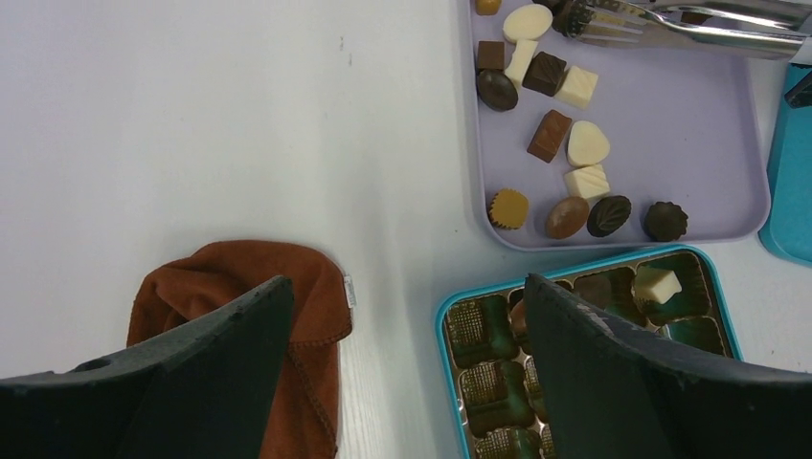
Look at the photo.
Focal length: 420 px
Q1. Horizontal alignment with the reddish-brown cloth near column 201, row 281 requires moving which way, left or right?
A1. left

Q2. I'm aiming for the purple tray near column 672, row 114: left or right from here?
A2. right

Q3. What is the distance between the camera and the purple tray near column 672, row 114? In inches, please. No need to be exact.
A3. 13 in

